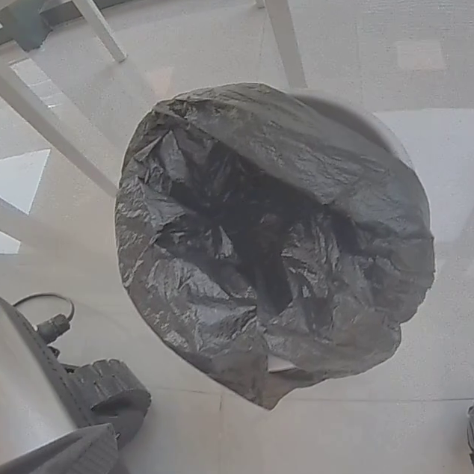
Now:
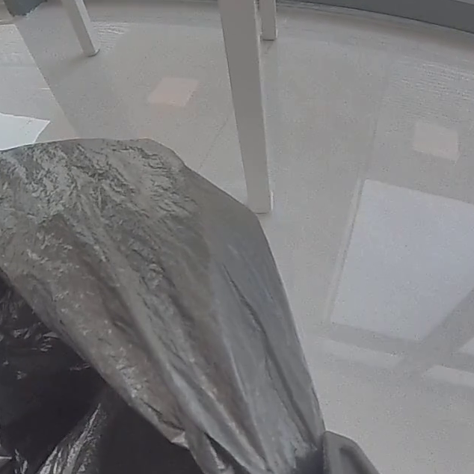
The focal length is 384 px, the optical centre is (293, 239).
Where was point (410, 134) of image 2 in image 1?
[394, 48]
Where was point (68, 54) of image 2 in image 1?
[97, 68]
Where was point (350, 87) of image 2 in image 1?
[339, 26]
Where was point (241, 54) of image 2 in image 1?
[280, 24]
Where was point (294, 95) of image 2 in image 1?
[299, 44]
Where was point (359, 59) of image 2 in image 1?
[338, 2]
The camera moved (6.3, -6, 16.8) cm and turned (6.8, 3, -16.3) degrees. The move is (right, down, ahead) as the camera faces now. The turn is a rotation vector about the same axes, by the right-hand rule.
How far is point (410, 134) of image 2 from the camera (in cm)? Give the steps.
Match in image 1: (394, 48)
Lens distortion: too large to triangulate
Estimated depth ≈ 48.8 cm
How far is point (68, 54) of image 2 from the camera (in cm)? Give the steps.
Match in image 1: (97, 68)
Lens distortion: too large to triangulate
Estimated depth ≈ 62.2 cm
